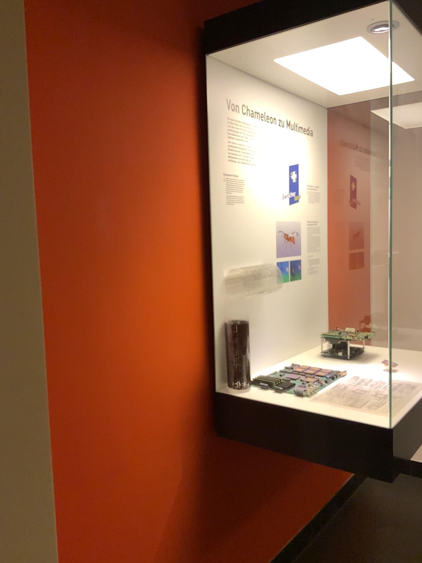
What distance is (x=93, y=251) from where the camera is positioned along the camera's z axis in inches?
49.2

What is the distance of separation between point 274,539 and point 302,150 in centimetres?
158

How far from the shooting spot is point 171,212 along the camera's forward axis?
1489 mm

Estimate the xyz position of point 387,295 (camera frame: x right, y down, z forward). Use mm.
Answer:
(467, 37, 1305)

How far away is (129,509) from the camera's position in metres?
1.37

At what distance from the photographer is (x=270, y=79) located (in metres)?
1.80

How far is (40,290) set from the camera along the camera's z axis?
1030 mm

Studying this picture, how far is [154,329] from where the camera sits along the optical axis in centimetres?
145

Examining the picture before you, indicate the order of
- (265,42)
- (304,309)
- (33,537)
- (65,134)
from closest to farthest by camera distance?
(33,537) → (65,134) → (265,42) → (304,309)

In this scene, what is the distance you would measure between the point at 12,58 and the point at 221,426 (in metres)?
1.25

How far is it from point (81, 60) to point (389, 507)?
2464mm

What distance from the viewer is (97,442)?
1.27 metres

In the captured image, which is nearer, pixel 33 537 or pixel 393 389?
pixel 33 537

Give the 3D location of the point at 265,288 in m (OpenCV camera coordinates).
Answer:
(0.20, 0.03, 1.82)

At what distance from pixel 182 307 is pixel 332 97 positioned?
1023 millimetres

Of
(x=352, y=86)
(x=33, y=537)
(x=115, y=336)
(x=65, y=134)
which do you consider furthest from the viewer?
(x=352, y=86)

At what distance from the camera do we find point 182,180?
1523 mm

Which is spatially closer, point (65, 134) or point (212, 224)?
point (65, 134)

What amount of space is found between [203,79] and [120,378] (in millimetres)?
946

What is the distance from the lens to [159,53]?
143 centimetres

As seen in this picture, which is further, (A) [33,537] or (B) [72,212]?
(B) [72,212]

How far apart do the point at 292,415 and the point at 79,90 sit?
1063 millimetres

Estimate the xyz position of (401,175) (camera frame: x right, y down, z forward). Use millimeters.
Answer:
(708, -393, 1833)
